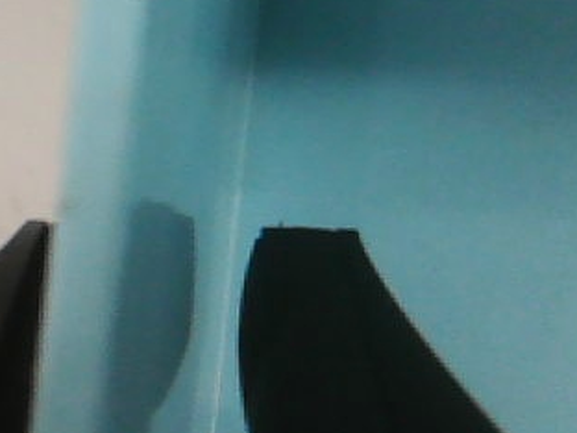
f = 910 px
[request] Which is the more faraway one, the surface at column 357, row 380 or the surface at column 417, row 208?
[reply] Probably the surface at column 417, row 208.
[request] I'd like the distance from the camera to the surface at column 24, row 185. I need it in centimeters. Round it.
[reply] Around 20 centimetres.
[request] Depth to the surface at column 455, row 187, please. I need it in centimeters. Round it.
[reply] I'd say 19 centimetres.
